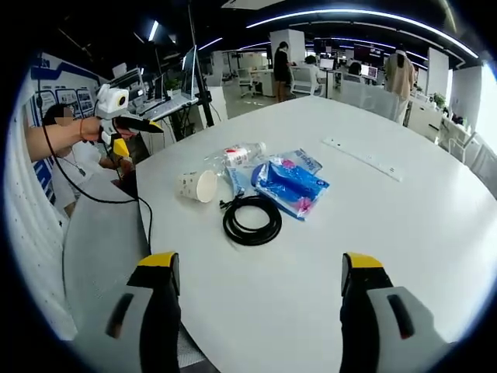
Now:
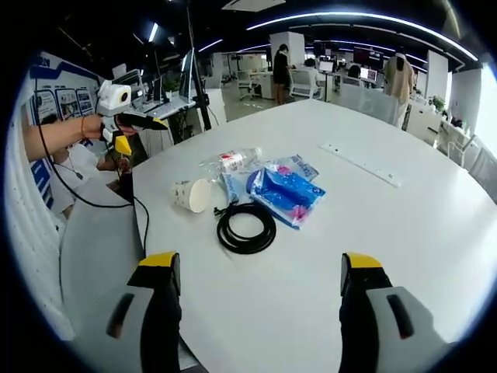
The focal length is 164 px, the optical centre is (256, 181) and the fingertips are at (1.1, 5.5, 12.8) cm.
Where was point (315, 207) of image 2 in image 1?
[319, 199]
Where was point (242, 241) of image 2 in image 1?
[248, 232]
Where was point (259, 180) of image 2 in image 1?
[264, 173]
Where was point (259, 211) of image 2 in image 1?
[265, 204]
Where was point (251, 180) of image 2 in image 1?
[256, 173]
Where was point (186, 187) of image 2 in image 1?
[194, 177]
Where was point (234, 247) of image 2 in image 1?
[240, 238]
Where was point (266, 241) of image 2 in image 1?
[272, 232]
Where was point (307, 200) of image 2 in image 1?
[311, 191]
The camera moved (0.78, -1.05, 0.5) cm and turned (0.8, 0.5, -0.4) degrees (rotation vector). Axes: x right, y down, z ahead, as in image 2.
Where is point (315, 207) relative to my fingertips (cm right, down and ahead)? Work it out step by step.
Match in image 1: (319, 199)
Lens distortion: small
Without the rotation = (319, 199) rotated by (-0.8, -0.5, 0.4) degrees = (317, 202)
Parallax in y = 202 - 207 = -5 px, too small to triangulate
Depth ≈ 32.2 cm
Right of the camera ≈ 12.2 cm
Down from the camera ≈ 5.4 cm
Offset = (right, down, depth) - fingertips = (12.2, 5.4, 32.2) - (1.1, 5.5, 12.8) = (11.1, -0.1, 19.4) cm
Between the fingers? no
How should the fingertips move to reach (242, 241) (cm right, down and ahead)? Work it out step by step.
Match in image 1: (248, 232)
Lens distortion: small
Without the rotation = (248, 232) rotated by (-0.8, -0.5, 0.4) degrees = (246, 234)
Parallax in y = 234 - 241 = -7 px, too small to triangulate
Depth ≈ 27.3 cm
Right of the camera ≈ -2.4 cm
Down from the camera ≈ 10.5 cm
Offset = (right, down, depth) - fingertips = (-2.4, 10.5, 27.3) - (1.1, 5.5, 12.8) = (-3.5, 5.0, 14.5) cm
Between the fingers? no
